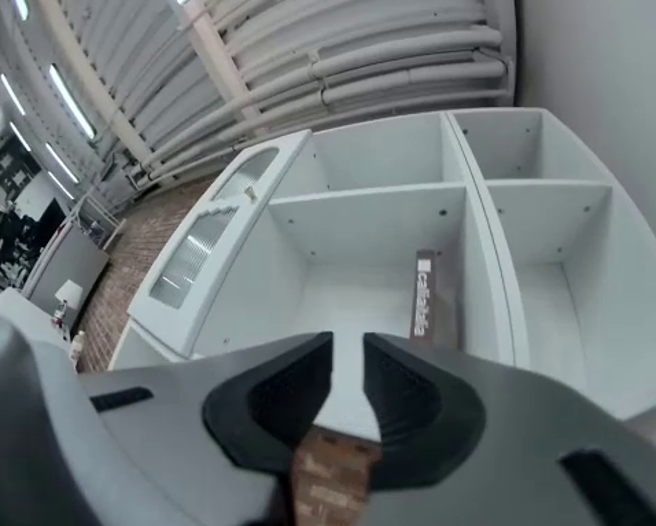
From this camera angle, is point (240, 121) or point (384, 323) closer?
point (384, 323)

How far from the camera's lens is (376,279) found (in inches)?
20.02

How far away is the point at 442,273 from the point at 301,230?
0.341m

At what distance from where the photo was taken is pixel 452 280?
0.418 metres

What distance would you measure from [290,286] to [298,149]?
372 millimetres

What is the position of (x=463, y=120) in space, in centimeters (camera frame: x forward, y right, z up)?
(39.3, 34.8, 36.0)

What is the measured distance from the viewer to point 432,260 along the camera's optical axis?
12.49 inches

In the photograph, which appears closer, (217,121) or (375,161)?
(375,161)

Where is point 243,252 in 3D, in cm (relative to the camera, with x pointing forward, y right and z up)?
(37.7, -15.9, 1.8)

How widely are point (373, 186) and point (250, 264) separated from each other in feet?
1.591

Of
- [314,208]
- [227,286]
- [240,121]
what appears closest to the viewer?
[227,286]

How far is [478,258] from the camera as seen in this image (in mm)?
235

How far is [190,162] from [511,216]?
237.1cm

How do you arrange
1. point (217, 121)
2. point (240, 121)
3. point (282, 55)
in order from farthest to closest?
point (240, 121), point (217, 121), point (282, 55)

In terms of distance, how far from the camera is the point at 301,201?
392 mm

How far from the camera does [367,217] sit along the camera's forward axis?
1.258 feet

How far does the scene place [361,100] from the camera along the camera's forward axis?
95.7cm

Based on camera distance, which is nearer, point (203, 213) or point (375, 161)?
point (203, 213)

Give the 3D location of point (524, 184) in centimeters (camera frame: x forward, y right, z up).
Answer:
(22.5, 30.2, 11.1)

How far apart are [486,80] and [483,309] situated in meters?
1.227

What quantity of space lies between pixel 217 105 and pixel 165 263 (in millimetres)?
1897

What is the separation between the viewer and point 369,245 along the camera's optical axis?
0.455 m

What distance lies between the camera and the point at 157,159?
1.717 m
